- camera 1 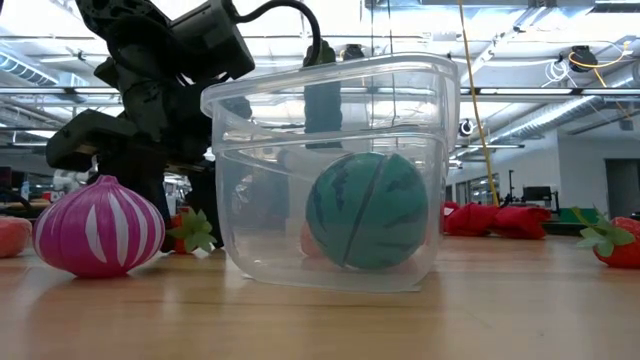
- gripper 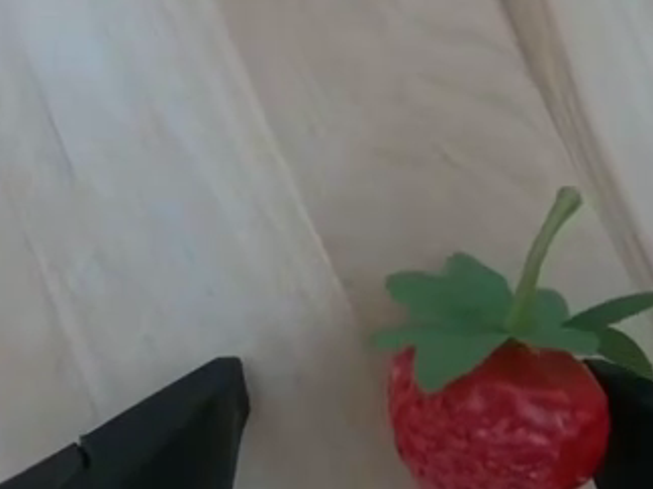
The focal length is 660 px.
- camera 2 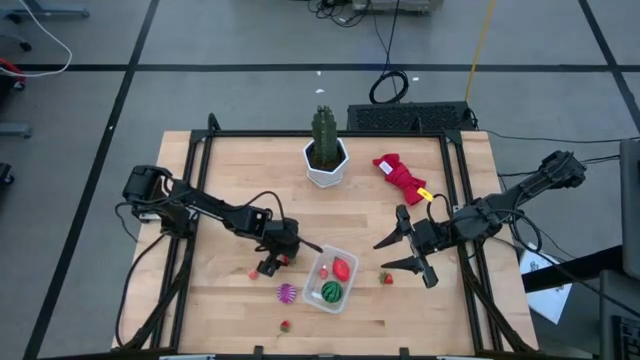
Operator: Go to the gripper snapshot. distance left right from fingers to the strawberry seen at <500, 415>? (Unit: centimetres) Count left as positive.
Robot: -1.0
